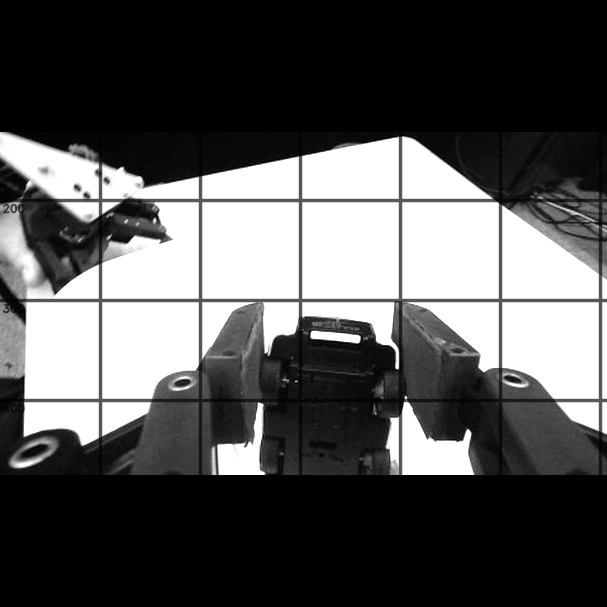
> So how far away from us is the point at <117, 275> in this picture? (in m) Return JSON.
{"result_m": 0.155}
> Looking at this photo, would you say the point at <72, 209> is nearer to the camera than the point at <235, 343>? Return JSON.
{"result": false}
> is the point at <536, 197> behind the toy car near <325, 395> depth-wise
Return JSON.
{"result": true}
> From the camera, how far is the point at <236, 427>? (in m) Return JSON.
{"result_m": 0.074}
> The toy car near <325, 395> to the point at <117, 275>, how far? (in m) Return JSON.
{"result_m": 0.124}
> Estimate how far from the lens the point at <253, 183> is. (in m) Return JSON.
{"result_m": 0.445}
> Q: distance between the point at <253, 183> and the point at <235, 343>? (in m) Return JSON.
{"result_m": 0.415}
